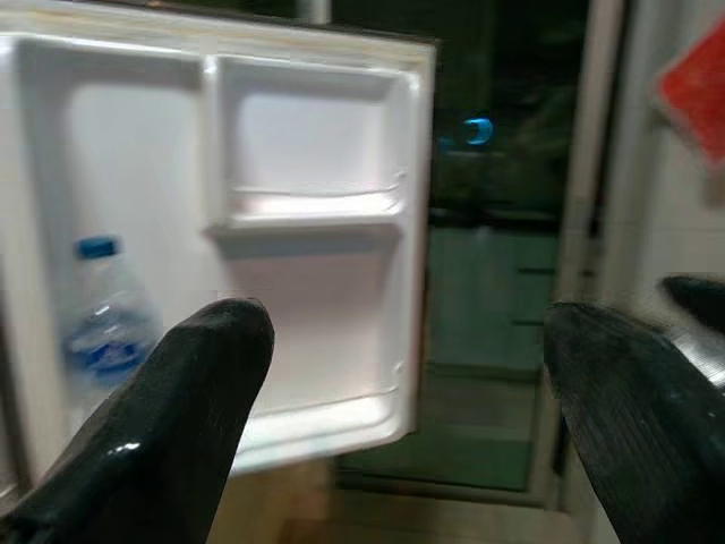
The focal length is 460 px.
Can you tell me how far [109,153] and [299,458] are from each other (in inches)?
13.45

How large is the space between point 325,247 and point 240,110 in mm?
164

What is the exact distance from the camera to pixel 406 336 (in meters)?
0.506

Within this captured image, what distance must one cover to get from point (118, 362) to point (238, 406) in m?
0.325

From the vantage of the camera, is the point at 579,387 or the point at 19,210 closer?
the point at 579,387

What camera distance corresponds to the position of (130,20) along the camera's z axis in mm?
356

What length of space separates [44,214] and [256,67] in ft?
0.712

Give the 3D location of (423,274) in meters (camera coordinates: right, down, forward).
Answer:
(0.062, 0.003, 0.502)

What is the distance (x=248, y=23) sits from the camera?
1.307ft

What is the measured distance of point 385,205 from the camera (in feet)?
1.583

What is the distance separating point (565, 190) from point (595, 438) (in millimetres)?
1080

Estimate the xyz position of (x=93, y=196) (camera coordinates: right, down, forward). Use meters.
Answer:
(-0.219, -0.060, 0.370)

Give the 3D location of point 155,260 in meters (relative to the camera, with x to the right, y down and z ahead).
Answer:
(-0.185, -0.010, 0.407)

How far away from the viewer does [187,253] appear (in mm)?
422

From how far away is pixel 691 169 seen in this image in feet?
2.659

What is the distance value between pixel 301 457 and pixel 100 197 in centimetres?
31.6

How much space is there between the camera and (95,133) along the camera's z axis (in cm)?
36.1

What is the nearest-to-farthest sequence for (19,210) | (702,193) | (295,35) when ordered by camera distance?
(19,210)
(295,35)
(702,193)

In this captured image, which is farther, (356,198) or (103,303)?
(356,198)

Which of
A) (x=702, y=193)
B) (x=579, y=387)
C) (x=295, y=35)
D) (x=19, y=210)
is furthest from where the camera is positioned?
(x=702, y=193)

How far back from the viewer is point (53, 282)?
33.9 cm

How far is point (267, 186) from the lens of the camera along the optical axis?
1.492 feet

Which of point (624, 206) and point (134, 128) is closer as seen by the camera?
point (134, 128)
